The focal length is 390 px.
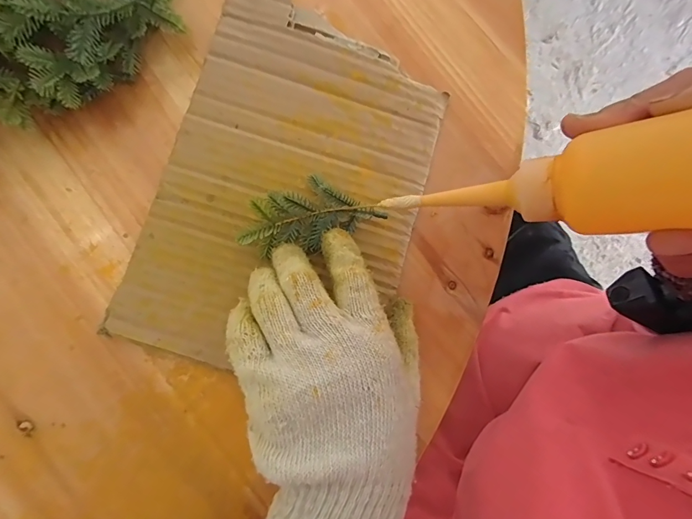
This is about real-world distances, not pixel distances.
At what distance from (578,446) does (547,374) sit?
0.067 m

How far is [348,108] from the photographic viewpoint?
0.270 metres

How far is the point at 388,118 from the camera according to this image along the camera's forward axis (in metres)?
0.271

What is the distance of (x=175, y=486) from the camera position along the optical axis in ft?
0.762

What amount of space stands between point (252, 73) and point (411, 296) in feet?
0.614

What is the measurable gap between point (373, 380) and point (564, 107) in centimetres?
122.9

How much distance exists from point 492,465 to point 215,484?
0.581 ft

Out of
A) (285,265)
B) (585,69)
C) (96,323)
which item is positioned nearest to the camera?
(285,265)

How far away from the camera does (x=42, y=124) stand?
0.258 m

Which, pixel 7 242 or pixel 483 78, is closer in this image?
pixel 7 242

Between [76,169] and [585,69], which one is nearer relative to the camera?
[76,169]

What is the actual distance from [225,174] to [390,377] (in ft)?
0.547

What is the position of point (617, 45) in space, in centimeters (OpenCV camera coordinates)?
(82.0, -64.6, 117.0)

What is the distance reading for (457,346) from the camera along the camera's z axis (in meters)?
0.257

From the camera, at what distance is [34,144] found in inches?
10.07

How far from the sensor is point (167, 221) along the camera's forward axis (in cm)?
24.9

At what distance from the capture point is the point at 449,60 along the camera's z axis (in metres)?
0.289

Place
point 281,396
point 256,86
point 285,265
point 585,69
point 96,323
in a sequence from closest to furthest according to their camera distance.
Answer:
point 281,396 < point 285,265 < point 96,323 < point 256,86 < point 585,69

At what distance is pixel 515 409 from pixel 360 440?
0.152m

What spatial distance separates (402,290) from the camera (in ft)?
0.860

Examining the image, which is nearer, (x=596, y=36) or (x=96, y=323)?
(x=96, y=323)

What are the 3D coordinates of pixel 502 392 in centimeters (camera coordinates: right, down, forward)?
(13.5, 11.4, 33.3)

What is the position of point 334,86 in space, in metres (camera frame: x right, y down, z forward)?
(-0.008, -0.121, 0.270)
